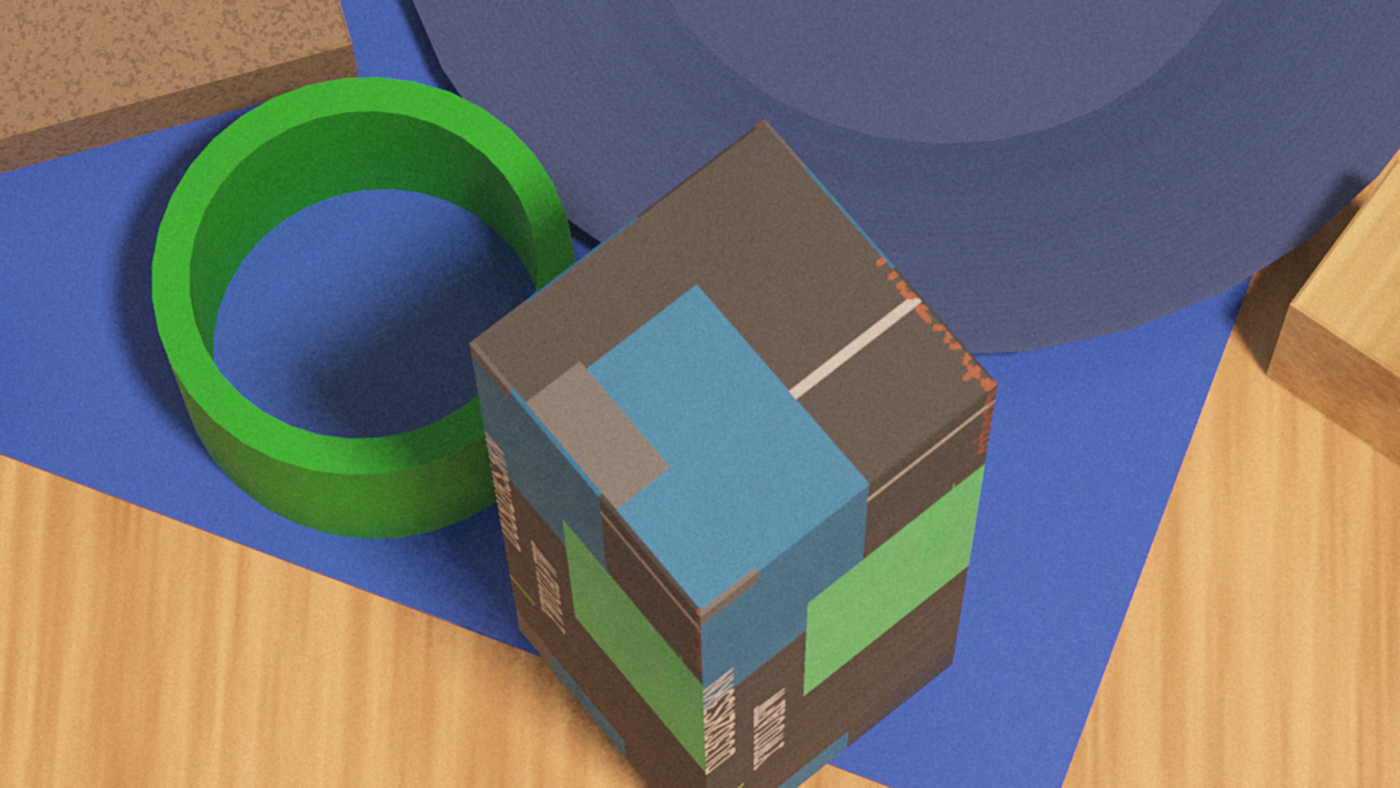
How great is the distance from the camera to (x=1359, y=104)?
3.425 feet

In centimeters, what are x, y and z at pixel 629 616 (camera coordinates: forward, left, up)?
(88.3, 1.4, -4.3)

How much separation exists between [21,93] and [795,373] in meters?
0.28

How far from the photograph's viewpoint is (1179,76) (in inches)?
41.54

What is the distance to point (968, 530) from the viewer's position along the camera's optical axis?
36.04 inches

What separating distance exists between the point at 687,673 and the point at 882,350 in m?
0.08

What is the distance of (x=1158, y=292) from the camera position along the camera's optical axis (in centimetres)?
102.9

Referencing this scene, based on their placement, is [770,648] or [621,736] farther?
[621,736]

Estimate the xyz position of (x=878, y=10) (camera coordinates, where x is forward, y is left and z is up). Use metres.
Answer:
(1.063, -0.041, 0.089)

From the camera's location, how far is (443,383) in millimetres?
1039

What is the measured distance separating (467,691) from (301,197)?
121mm

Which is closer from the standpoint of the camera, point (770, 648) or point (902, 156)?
point (770, 648)

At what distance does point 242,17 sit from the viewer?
41.15 inches

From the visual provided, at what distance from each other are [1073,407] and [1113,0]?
0.325ft

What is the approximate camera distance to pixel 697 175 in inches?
33.25

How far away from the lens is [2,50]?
41.07 inches

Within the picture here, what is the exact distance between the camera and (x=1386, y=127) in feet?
3.41

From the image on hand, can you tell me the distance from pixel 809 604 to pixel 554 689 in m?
0.16

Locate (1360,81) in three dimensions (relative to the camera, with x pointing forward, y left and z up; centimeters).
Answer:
(104.6, -15.1, 7.1)

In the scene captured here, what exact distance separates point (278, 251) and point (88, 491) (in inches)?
2.77
